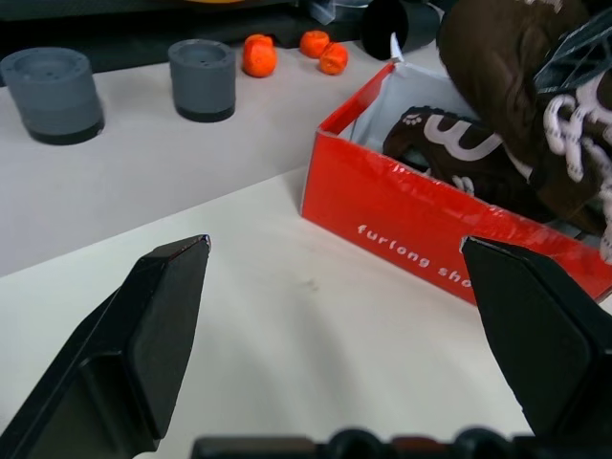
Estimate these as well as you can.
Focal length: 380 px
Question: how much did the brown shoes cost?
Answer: i can't tell what they cost from a photo.

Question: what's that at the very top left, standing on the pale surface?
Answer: it's a dark grey, cup-like cylinder with a black base.

Question: How far is the boxed shoe seen at <459, 154> from me, looking through this camera? No need to be exact.
Answer: 0.30 meters.

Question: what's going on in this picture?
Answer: a gripper's two black fingers are over a white surface, with brown shoes in and above a red box, and grey cylinders and small orange objects further back.

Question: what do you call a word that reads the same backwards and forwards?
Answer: it's called a palindrome.

